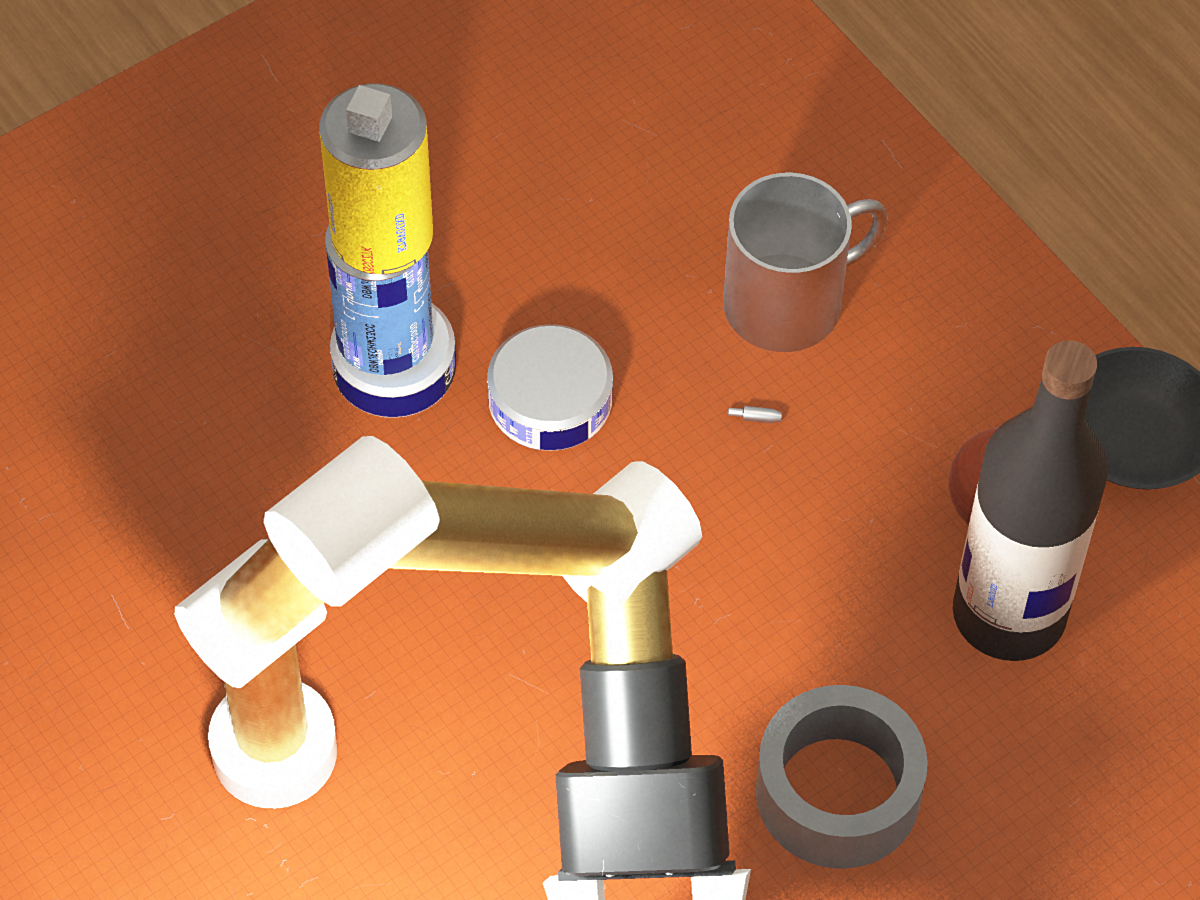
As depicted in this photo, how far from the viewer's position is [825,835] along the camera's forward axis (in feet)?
6.516

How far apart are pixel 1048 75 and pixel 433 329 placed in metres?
1.302

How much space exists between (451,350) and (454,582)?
16.5 centimetres

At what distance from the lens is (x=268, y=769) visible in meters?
2.018

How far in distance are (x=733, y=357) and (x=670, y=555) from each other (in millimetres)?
422

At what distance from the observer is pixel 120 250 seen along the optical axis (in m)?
2.266

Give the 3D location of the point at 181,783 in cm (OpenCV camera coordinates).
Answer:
(-26.7, 21.3, 205.1)

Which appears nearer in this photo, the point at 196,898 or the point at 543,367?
the point at 196,898

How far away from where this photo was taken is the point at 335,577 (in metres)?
1.613

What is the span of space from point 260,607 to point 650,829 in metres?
0.253

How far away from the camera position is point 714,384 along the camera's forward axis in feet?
7.257

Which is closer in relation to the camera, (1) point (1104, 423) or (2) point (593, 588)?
(2) point (593, 588)

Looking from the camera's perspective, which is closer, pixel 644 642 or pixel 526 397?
pixel 644 642

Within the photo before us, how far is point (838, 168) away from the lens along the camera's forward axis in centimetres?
230.9

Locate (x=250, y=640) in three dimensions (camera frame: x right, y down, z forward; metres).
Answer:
(-0.203, 0.110, 1.863)

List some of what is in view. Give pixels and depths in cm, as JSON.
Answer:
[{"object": "can", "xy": [378, 185], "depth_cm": 198.0}, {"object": "bowl", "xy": [1146, 417], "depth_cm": 219.6}]

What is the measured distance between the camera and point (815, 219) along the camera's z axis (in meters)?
2.217

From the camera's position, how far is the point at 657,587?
5.979 feet
